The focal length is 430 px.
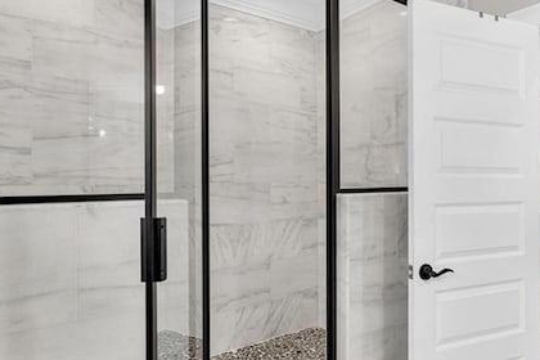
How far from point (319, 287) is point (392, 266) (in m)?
0.96

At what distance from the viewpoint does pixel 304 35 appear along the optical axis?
271 centimetres

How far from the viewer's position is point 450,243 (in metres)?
1.68

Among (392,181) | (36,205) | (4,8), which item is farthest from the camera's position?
(392,181)

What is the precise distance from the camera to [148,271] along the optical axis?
98cm

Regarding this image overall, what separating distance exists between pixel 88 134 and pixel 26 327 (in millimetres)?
611

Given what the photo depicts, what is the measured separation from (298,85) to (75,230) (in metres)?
2.01

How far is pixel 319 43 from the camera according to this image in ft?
8.36

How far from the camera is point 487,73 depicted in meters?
1.77

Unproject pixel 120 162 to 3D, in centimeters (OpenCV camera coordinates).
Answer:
(-44, -5, 128)

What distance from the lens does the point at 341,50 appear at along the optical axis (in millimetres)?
2043

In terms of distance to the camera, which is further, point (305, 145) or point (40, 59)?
point (305, 145)

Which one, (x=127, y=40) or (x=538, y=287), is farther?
(x=538, y=287)

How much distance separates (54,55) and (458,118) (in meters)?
1.44

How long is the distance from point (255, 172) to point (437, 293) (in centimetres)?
155

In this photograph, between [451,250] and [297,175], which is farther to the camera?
[297,175]

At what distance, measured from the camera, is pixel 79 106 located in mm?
1137

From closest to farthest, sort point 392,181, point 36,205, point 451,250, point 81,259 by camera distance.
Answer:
point 36,205 → point 81,259 → point 451,250 → point 392,181

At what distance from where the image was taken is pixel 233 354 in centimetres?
272

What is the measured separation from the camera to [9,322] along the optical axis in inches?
49.4

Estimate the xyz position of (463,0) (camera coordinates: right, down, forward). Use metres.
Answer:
(1.07, -0.99, 2.32)

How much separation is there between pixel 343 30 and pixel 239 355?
6.69 ft

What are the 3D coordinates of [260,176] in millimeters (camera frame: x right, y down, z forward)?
(-61, -20, 2933)
